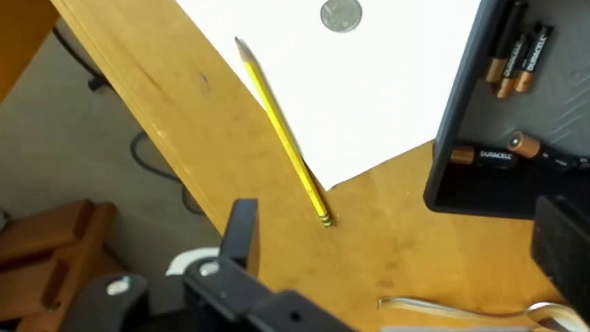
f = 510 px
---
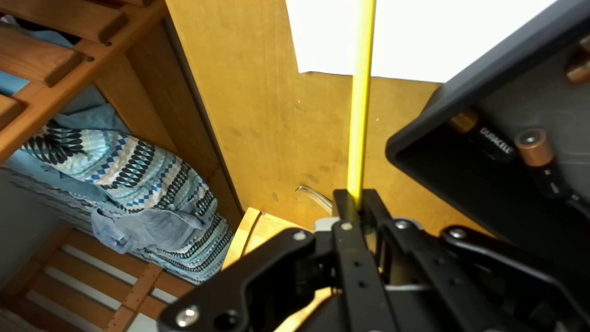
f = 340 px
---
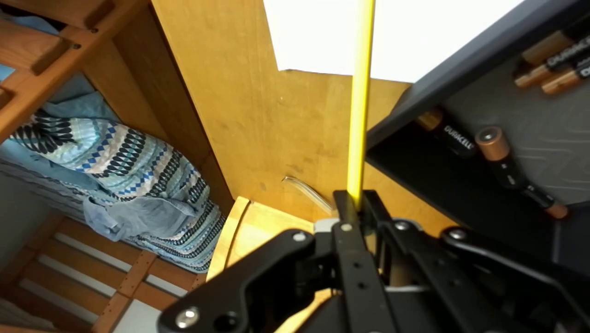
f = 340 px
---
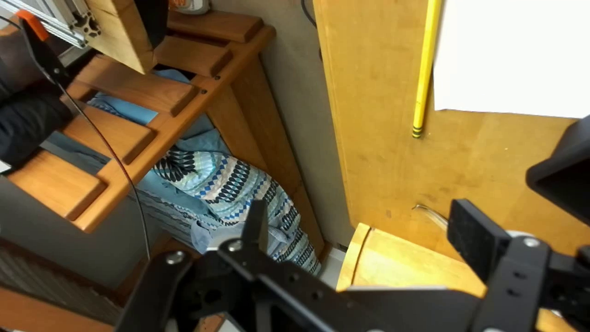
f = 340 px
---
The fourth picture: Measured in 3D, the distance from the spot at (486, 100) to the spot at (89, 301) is 106.2 inches.
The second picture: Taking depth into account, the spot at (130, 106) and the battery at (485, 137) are 49.7 inches apart.
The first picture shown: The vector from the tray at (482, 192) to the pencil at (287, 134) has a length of 5.5 inches.
